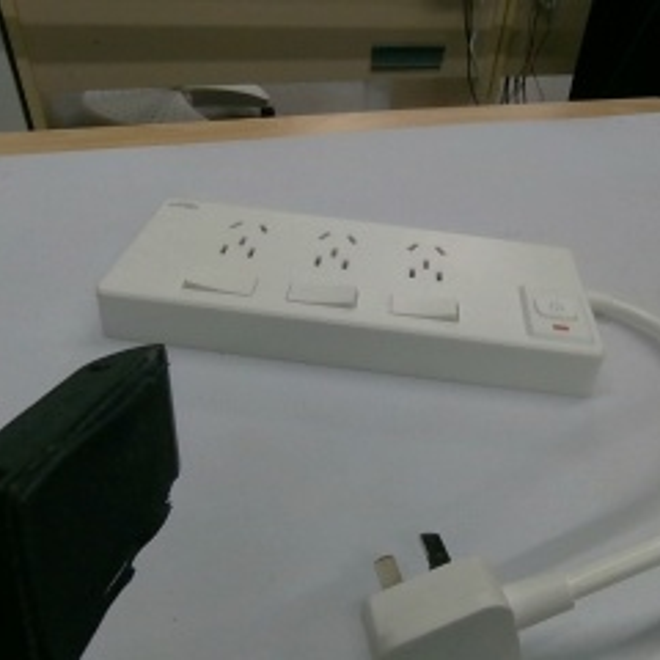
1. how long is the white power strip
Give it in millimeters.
210 millimeters
